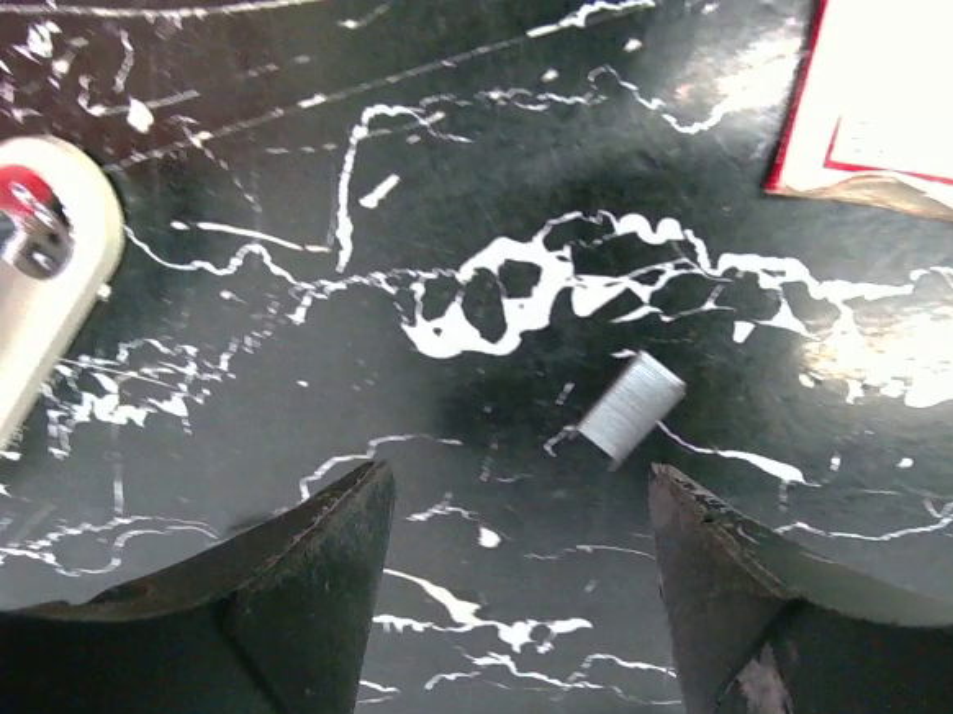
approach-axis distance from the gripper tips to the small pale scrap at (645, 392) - 1.5 cm.
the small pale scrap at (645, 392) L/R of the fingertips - Right.
